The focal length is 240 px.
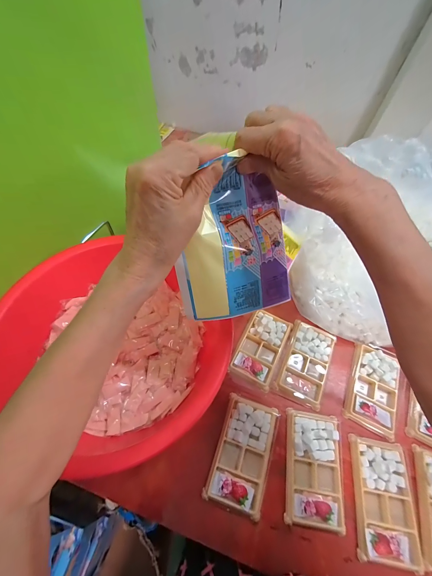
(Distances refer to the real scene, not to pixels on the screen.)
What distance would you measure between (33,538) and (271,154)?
1.103ft

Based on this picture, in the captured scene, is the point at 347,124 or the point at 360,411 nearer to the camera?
the point at 360,411

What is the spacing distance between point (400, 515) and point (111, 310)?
1.541ft

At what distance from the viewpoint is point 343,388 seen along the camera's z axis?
1.331ft

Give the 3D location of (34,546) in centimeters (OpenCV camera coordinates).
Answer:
(-12.6, 18.0, 16.6)

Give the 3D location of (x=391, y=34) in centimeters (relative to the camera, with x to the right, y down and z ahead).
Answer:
(36.6, -52.9, 50.0)

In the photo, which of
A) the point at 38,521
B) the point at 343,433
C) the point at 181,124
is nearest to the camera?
the point at 38,521

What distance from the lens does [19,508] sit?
0.168m

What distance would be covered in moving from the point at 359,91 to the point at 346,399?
707 mm

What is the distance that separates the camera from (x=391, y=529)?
0.310m

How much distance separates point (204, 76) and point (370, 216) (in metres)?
0.741

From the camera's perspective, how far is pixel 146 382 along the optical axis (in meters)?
0.379

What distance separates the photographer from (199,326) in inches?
16.49

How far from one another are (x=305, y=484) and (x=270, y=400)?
115 millimetres

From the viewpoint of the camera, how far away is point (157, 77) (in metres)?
0.706

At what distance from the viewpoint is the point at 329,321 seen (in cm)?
45.2

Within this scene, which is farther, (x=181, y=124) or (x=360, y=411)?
(x=181, y=124)

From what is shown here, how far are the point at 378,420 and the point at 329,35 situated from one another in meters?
0.786

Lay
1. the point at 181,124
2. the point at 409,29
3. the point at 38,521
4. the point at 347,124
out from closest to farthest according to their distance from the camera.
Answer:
1. the point at 38,521
2. the point at 409,29
3. the point at 347,124
4. the point at 181,124

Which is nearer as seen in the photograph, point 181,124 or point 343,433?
point 343,433

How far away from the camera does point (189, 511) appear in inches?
12.56

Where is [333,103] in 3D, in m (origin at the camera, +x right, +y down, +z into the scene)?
(0.304, -0.478, 0.619)

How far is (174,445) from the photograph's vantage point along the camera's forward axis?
0.350 meters
